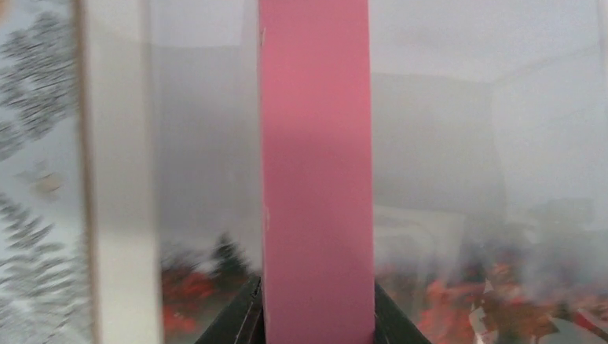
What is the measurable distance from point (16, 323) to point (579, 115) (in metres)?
0.305

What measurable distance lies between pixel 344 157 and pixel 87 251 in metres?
0.140

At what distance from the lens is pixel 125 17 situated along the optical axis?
0.161 m

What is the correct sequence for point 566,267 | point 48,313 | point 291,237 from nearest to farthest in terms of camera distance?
point 291,237 → point 48,313 → point 566,267

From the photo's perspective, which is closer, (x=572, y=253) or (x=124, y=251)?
(x=124, y=251)

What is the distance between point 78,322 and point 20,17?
0.142 meters

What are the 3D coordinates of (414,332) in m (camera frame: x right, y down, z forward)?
(0.019, 0.028, 0.060)

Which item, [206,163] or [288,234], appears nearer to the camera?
[288,234]

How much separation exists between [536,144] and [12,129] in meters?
0.263

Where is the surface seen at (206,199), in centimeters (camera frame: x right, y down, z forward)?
(-4.6, 1.3, 16.1)

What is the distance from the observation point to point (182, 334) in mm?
157

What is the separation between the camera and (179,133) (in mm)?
162

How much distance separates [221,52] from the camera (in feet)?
0.542

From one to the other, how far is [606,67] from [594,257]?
4.34 inches

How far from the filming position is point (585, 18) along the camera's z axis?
0.197 meters

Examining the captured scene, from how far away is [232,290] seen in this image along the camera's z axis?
0.160 meters

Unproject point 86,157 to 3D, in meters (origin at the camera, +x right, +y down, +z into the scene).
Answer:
(-0.101, -0.007, 0.156)

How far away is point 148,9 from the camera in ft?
0.533

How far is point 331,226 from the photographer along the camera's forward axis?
73 mm

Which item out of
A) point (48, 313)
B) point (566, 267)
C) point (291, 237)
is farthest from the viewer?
point (566, 267)

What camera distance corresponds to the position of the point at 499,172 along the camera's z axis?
18.4cm

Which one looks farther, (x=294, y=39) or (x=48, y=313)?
(x=48, y=313)

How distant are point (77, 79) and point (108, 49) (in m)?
0.020
